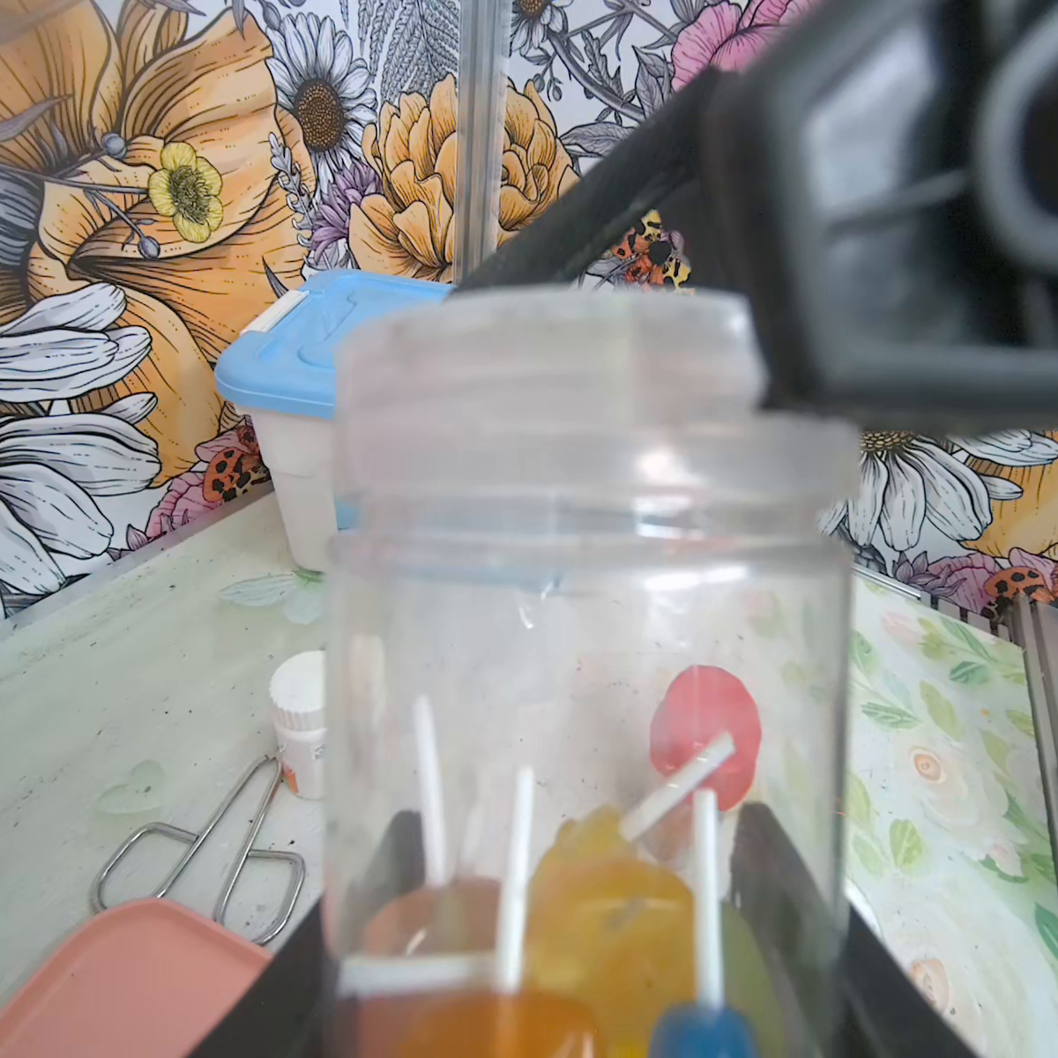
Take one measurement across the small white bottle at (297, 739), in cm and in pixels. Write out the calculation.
True span ≈ 8.8 cm
Opposite edges: (296, 654), (298, 795)
Span in the image = √((298 - 296)² + (795 - 654)²) = 141 px
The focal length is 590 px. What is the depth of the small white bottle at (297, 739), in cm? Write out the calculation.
Depth = focal length × true span / span in the image = 590 × 8.8 / 141 = 36.8 cm
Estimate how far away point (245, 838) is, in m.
0.353
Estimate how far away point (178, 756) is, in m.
0.385
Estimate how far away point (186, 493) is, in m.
0.569
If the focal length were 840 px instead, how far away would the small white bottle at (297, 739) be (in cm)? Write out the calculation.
Depth = focal length × true span / span in the image = 840 × 8.8 / 141 = 52.4 cm
